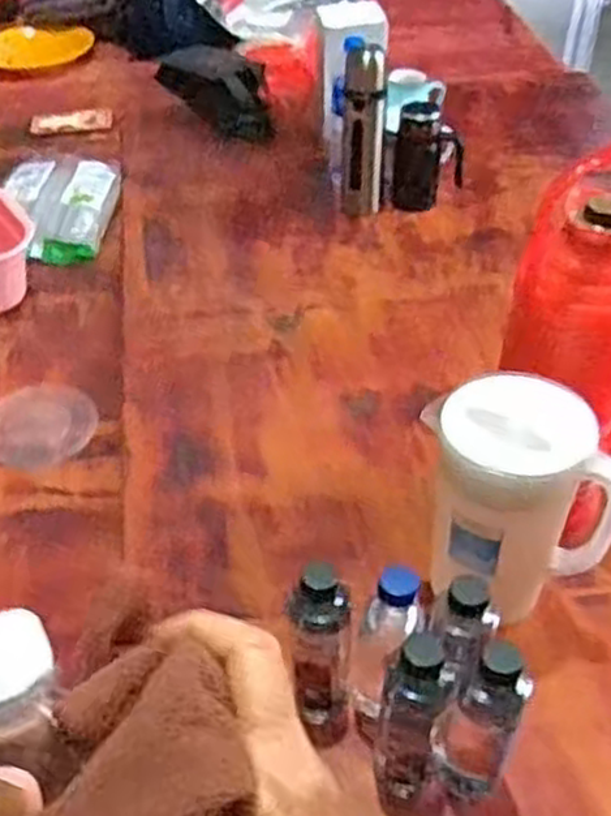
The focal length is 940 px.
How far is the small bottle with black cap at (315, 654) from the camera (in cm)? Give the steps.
Endpoints: (320, 562), (320, 745)
True span ≈ 15.8 cm
Span in pixels = 745 − 562 = 183 px
Depth = focal length × true span ÷ span in pixels = 940 × 15.8 ÷ 183 = 81.2 cm
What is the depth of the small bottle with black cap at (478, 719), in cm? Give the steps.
Endpoints: (509, 641), (453, 797)
True span ≈ 12.9 cm
Span in pixels = √((509 − 453)² + (797 − 641)²) = 166 px
Depth = focal length × true span ÷ span in pixels = 940 × 12.9 ÷ 166 = 73.0 cm
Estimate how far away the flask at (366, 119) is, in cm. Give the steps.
Endpoints: (363, 41), (359, 217)
True span ≈ 26.3 cm
Span in pixels = √((363 − 359)² + (217 − 41)²) = 176 px
Depth = focal length × true span ÷ span in pixels = 940 × 26.3 ÷ 176 = 140.5 cm
